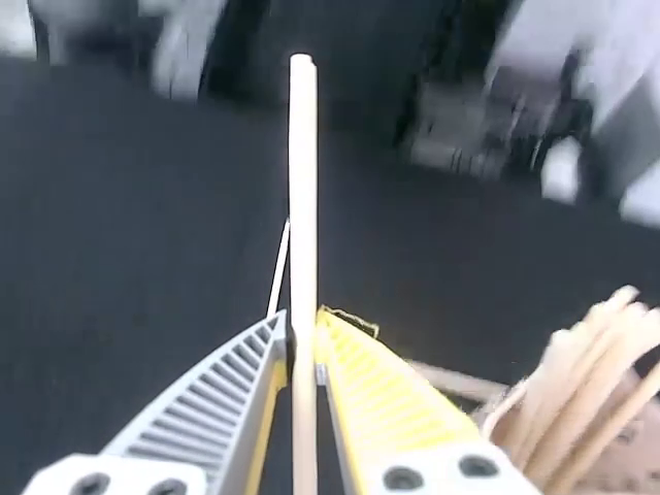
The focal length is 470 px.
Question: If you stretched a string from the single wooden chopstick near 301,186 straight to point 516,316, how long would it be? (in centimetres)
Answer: 31.9cm

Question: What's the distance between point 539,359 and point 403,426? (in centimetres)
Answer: 33.1cm

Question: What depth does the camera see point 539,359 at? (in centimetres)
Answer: 37.2cm

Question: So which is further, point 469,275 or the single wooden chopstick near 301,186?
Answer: point 469,275

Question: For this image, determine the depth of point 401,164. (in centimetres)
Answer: 46.8cm

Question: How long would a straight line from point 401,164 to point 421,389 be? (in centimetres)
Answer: 39.1cm

